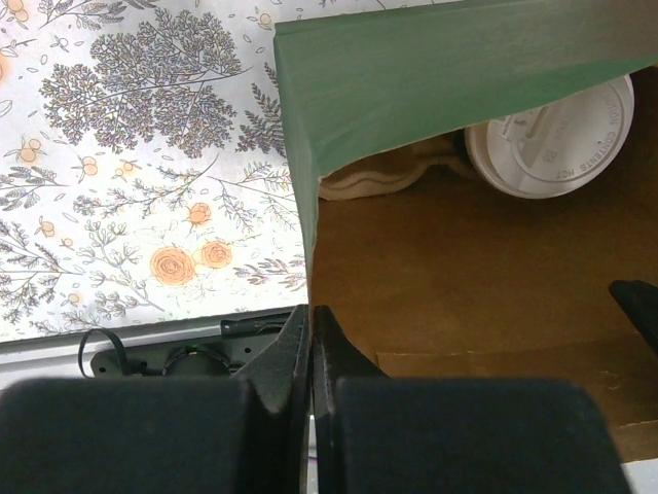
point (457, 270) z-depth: 24 cm
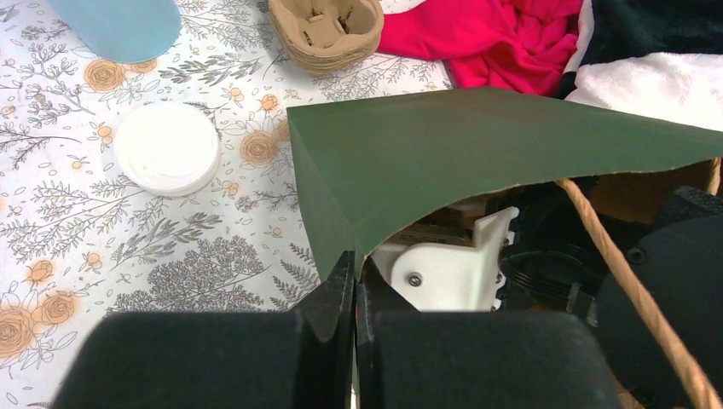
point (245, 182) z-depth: 39 cm
